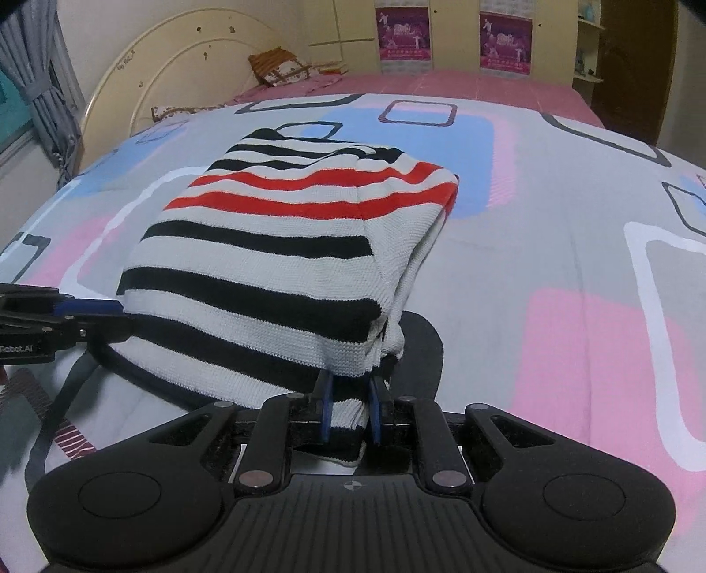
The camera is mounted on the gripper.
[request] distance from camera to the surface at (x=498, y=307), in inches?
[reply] The camera is 7.7 in from the surface at (x=498, y=307).
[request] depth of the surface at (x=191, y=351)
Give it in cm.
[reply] I'd estimate 17.4 cm.
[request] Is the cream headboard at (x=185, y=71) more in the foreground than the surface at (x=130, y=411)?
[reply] No
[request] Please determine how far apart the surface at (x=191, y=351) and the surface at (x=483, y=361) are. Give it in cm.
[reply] ~16.8 cm
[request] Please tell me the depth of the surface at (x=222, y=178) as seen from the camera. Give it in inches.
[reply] The depth is 10.5 in.
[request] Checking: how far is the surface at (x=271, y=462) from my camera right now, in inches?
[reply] It's 2.5 in away.
